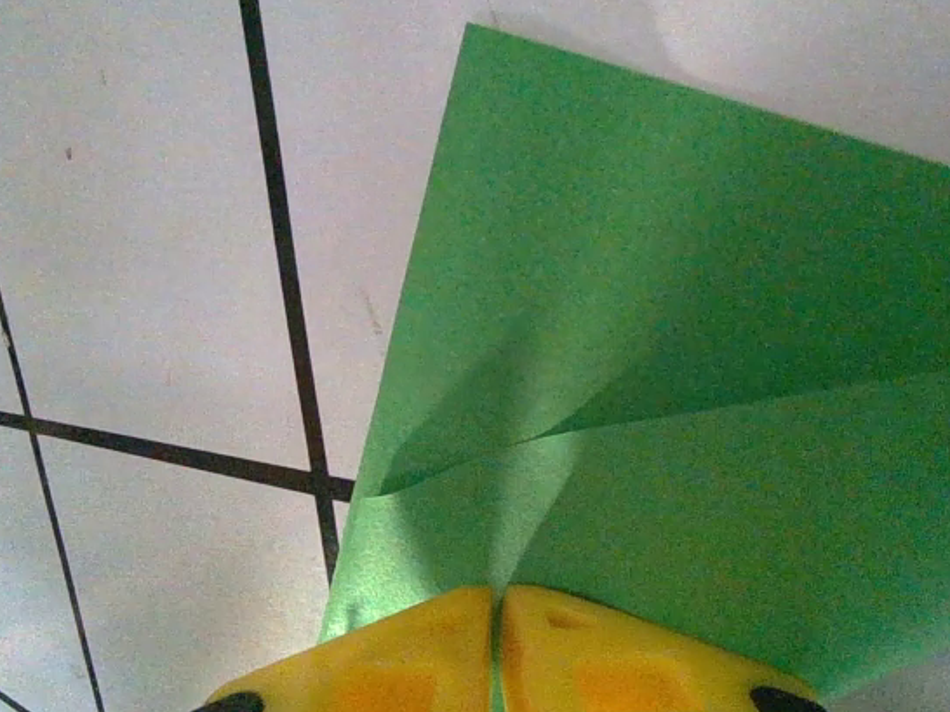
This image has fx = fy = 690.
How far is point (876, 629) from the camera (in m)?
0.07
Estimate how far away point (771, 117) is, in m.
0.06
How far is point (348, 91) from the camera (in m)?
0.09
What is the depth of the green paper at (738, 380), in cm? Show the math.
Real size ≈ 5.3 cm
Edge pixels: (679, 629), (799, 124)
Apparent size = √((799 − 679)² + (629 − 124)²) = 519 px
Distance = focal length × real size ÷ apparent size = 690 × 5.3 ÷ 519 = 7.0 cm
